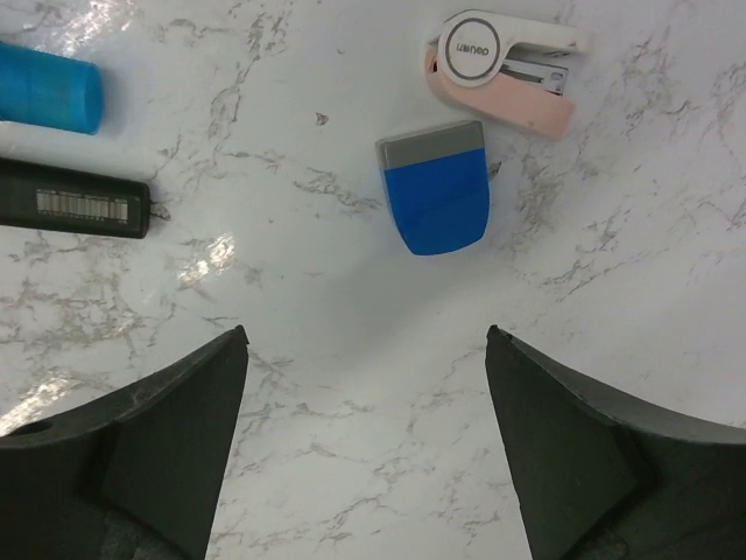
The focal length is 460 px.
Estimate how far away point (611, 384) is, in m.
0.264
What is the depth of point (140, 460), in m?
0.083
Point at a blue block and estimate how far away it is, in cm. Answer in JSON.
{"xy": [437, 187], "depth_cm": 18.9}
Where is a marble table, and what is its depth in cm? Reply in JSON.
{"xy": [350, 280], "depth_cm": 22.1}
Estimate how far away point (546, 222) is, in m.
0.224
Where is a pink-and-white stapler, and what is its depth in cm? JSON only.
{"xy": [501, 64], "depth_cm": 17.7}
